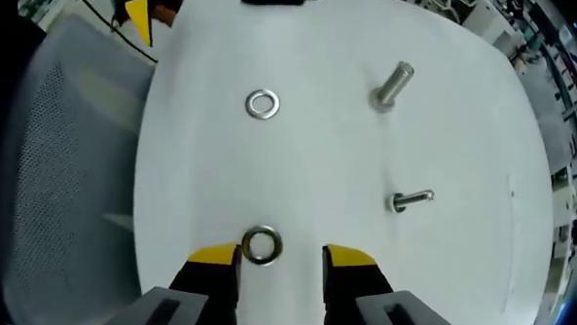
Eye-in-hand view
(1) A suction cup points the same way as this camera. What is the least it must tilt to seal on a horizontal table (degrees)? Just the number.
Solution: 17
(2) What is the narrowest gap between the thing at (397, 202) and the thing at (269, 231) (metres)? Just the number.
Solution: 0.105
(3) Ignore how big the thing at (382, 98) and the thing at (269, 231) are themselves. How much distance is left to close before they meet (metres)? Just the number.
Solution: 0.167
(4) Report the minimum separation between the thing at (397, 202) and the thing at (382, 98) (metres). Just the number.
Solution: 0.091
